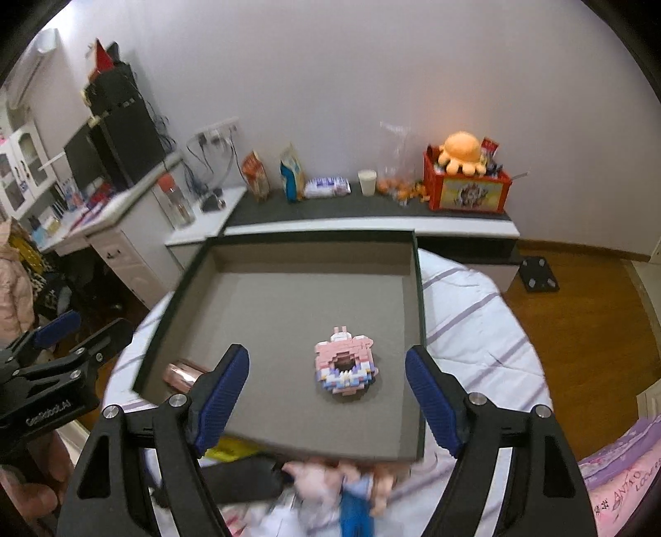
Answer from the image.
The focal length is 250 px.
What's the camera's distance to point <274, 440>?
About 20.4cm.
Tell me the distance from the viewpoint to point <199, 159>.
About 104.1cm.
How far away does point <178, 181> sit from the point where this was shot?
About 104.1cm.
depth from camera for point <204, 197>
About 115.5cm.
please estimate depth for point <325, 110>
About 84.5cm.
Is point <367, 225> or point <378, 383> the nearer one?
Point <378, 383>.
